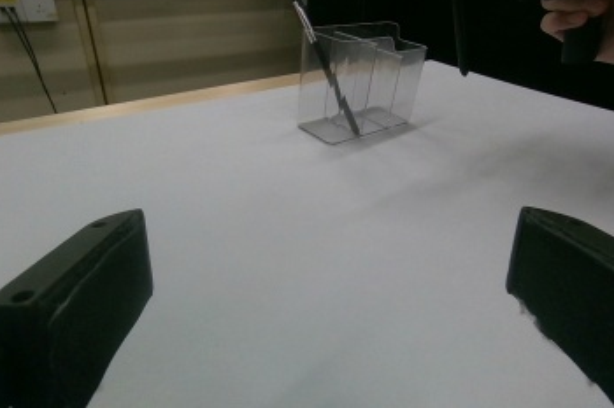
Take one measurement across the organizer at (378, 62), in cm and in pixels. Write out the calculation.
Actual size: about 12.0 cm
Edge pixels: (362, 23), (362, 135)
Size in the image = 135 - 23 = 112 px
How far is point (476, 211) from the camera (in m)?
0.30
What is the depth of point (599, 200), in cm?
32.6
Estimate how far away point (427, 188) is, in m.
0.32
